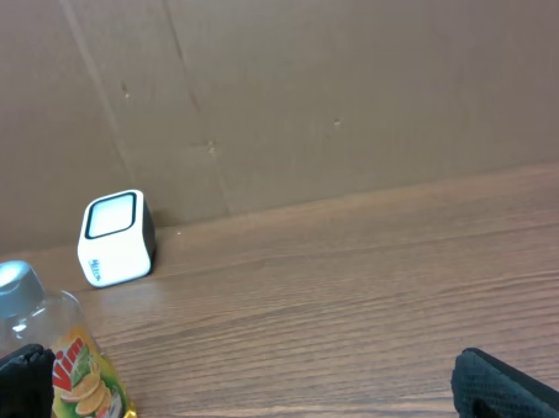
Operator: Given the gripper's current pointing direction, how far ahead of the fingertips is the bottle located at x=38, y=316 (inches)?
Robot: 5.3in
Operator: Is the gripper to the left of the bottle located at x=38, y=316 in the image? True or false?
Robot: false
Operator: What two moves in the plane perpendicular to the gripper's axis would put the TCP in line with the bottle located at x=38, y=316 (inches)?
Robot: 5.7in to the left, 3.6in down
